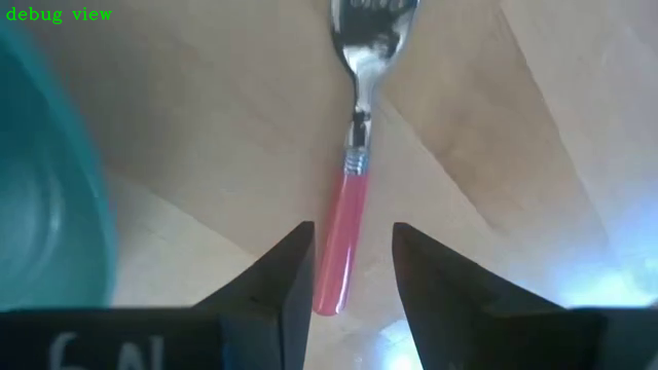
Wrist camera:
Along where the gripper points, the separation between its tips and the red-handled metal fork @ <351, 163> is 3 centimetres.
